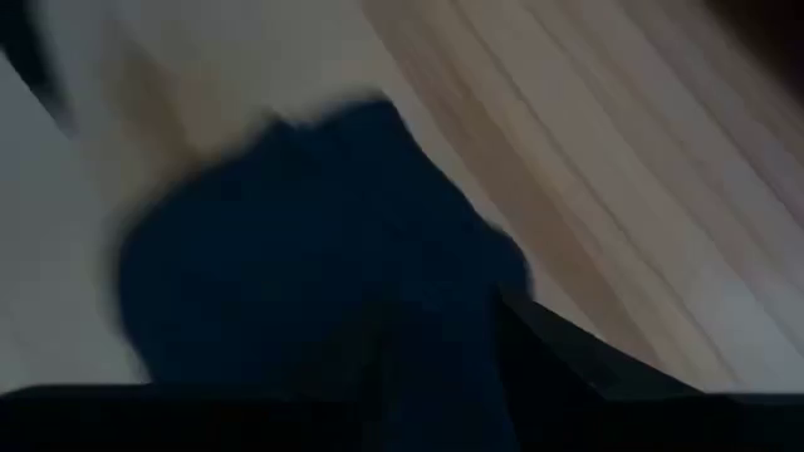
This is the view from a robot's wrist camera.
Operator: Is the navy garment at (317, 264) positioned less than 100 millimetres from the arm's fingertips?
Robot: Yes
